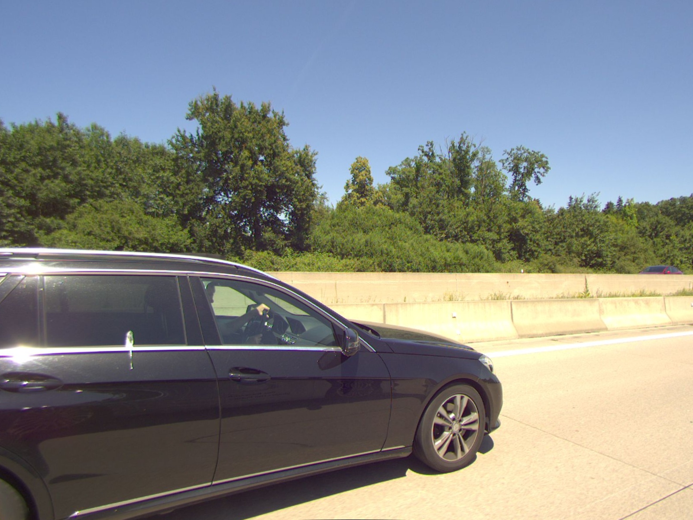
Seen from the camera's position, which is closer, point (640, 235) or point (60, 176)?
point (60, 176)

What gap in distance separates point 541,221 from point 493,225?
924 centimetres

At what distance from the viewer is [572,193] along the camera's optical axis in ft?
185

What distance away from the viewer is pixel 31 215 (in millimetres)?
42798

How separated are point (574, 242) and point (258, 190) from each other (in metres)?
41.1

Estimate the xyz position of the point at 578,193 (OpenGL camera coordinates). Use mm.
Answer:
(30955, 8480, -56175)

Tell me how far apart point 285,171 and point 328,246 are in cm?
777

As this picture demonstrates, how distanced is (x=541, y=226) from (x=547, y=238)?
2.31 meters

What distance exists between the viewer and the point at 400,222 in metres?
44.0

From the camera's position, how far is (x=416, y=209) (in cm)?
4798

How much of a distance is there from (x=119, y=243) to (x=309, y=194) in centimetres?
1878

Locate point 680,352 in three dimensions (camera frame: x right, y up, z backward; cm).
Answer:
(599, -159, -750)

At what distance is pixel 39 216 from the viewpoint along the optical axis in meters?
42.6

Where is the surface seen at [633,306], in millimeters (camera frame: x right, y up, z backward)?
(8416, -1309, -12303)

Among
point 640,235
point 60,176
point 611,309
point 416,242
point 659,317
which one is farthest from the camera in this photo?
point 640,235

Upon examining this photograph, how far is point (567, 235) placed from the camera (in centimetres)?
5292

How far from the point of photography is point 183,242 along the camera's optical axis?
3663 cm

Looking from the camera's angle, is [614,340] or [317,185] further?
[317,185]

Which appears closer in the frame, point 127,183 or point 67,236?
point 67,236

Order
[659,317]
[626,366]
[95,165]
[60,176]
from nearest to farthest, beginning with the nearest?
[626,366], [659,317], [60,176], [95,165]

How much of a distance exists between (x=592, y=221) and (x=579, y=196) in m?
3.57

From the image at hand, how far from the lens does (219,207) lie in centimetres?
3880

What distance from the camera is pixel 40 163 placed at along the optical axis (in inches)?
1683
